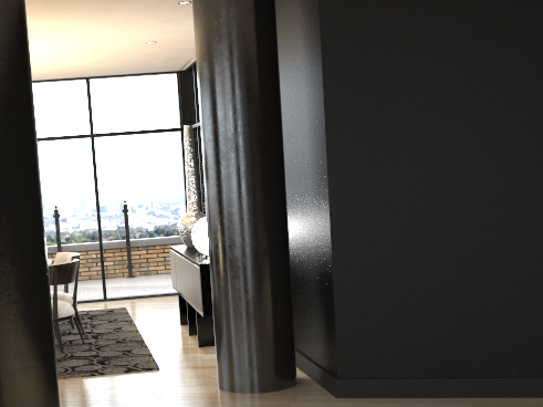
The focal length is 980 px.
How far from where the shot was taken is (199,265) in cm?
791

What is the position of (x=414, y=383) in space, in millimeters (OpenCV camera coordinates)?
(891, 1131, 6198)

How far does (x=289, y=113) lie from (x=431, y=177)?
4.58 ft

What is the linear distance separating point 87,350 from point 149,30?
2.82 m

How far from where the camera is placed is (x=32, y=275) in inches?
118

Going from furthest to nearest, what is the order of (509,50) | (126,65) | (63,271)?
(126,65) > (63,271) > (509,50)

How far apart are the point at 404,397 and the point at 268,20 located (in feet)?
8.48

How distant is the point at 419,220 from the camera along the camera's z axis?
6167 mm

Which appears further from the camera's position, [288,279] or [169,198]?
[169,198]

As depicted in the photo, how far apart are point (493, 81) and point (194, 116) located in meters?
6.15

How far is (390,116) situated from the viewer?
6.17 meters

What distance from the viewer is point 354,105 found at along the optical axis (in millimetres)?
6205

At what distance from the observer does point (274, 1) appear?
21.8 feet

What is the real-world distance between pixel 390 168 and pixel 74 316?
371 cm

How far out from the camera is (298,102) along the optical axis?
22.5 feet

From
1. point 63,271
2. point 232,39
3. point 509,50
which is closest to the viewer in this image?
point 509,50

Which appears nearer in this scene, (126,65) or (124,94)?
(126,65)

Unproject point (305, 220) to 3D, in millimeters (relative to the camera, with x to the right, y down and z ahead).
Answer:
(233, 123, 6866)

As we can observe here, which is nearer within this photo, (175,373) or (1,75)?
(1,75)

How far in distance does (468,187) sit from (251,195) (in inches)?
53.6

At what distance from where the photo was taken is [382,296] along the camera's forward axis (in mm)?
6227

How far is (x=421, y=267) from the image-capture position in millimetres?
6177

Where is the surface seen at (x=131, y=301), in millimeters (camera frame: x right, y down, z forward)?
(-1703, 1187, 11740)
